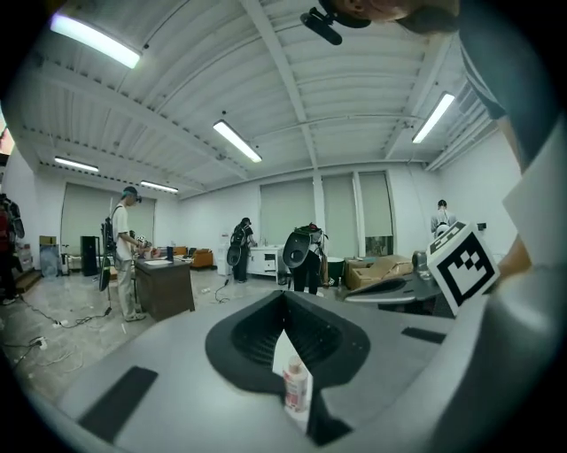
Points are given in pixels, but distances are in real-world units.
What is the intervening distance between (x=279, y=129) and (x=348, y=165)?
6.941ft

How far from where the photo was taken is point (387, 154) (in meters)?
2.308

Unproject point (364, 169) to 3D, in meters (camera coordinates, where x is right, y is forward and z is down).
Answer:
(2.097, 2.932, -1.440)

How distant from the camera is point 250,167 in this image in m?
3.522

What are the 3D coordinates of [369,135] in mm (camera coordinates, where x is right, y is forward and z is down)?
(1758, 2090, -1806)

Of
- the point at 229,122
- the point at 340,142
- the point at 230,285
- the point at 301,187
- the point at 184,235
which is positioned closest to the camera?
the point at 229,122

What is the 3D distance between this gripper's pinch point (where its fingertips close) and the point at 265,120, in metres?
2.551

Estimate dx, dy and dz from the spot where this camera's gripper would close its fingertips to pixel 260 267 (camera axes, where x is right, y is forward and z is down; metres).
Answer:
(-0.507, 3.052, 0.956)

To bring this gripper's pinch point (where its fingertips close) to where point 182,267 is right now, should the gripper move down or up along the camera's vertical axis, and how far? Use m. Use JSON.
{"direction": "down", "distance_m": 0.421}

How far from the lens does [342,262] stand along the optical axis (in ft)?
8.298

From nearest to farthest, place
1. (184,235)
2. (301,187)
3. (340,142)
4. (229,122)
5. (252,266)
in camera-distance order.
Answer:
(229,122), (340,142), (252,266), (301,187), (184,235)

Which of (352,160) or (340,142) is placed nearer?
(340,142)

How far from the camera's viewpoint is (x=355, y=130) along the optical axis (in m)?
2.026

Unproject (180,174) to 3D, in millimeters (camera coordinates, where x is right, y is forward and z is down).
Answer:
(-3089, 3392, -1579)

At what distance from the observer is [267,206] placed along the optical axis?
389.8 centimetres

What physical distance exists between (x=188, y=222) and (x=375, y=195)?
6.568 meters

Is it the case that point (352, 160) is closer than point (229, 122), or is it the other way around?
point (229, 122)

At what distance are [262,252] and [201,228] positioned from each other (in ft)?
9.862

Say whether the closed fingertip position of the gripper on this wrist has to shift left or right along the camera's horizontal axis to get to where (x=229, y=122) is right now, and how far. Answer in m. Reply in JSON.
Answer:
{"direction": "left", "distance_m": 0.866}

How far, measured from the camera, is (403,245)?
8.180 feet

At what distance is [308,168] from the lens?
10.875 ft

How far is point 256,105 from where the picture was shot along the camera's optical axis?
61.47 inches

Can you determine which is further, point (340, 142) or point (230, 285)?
point (230, 285)

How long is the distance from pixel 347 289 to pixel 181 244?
6240 millimetres

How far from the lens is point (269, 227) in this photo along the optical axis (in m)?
3.835

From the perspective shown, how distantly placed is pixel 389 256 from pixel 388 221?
142.2cm

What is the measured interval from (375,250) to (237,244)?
3253 millimetres
